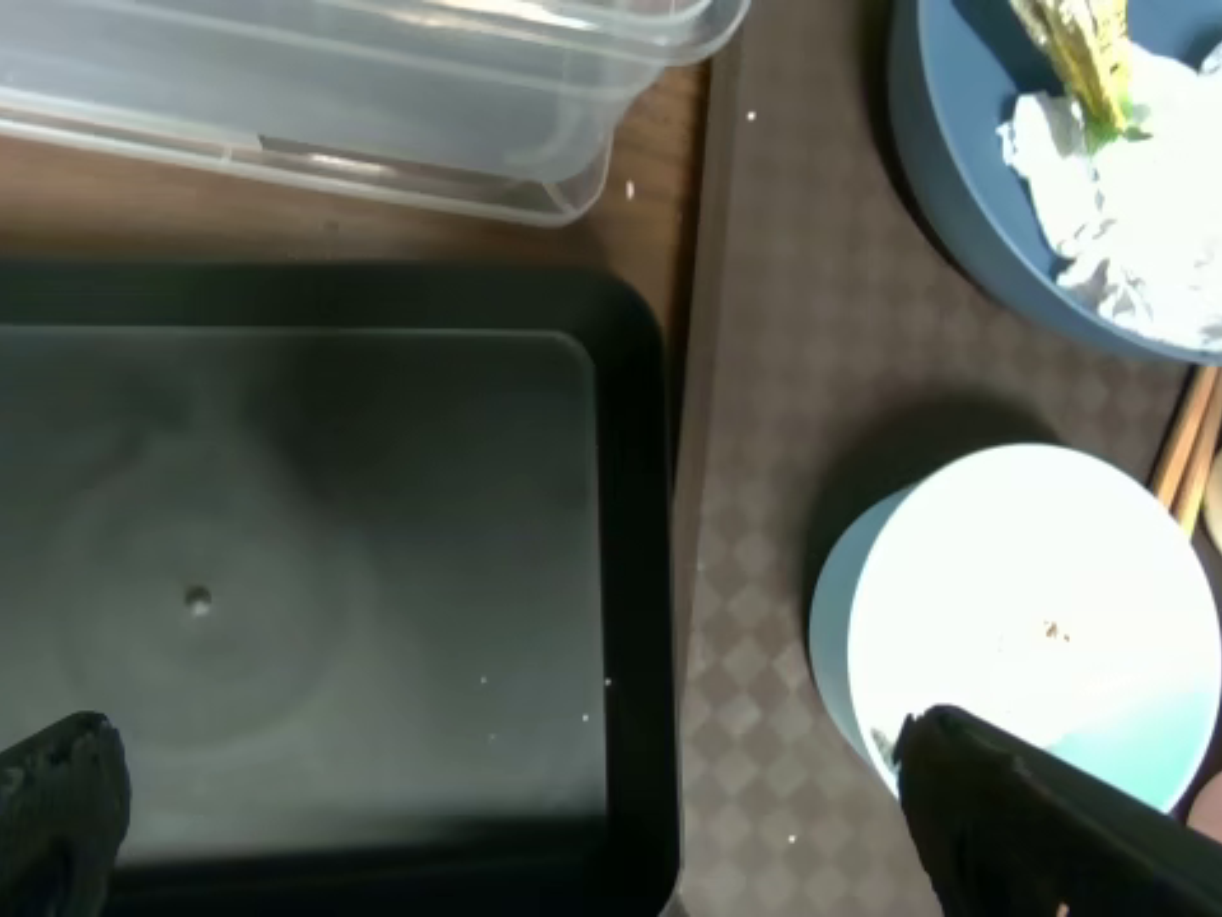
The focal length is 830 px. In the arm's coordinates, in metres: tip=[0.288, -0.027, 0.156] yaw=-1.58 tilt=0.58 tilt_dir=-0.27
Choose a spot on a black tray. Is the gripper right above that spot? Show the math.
Black tray: pixel (441, 393)
Spot straight below the gripper: (414, 623)
Gap right in the picture: about 0.007 m
Gap up in the picture: about 0.072 m
Picture right, in the arm's axes = (cos(yaw), sin(yaw)) = (cos(-1.58), sin(-1.58)) = (-0.009, -1.000)
Picture up, in the arm's axes = (-sin(yaw), cos(yaw)) = (1.000, -0.009)
Move = gap right * picture right + gap up * picture up = 0.007 * (-0.009, -1.000) + 0.072 * (1.000, -0.009) = (0.072, -0.008) m
Target = tip + move = (0.288, -0.027) + (0.072, -0.008) = (0.360, -0.035) m
Distance to move = sqrt(0.072^2 + (-0.008)^2) = 0.072 m
Lined up (within 0.02 m)? 0.072 >= 0.02, so no
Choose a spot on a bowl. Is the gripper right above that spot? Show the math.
Bowl: pixel (1014, 602)
Spot straight below the gripper: (414, 623)
Gap right in the picture: about 0.192 m
Gap up in the picture: about 0.008 m
Picture right, in the arm's axes = (cos(yaw), sin(yaw)) = (cos(-1.58), sin(-1.58)) = (-0.009, -1.000)
Picture up, in the arm's axes = (-sin(yaw), cos(yaw)) = (1.000, -0.009)
Move = gap right * picture right + gap up * picture up = 0.192 * (-0.009, -1.000) + 0.008 * (1.000, -0.009) = (0.006, -0.192) m
Target = tip + move = (0.288, -0.027) + (0.006, -0.192) = (0.294, -0.219) m
Distance to move = sqrt(0.006^2 + (-0.192)^2) = 0.192 m
Lined up (within 0.02 m)? 0.192 >= 0.02, so no
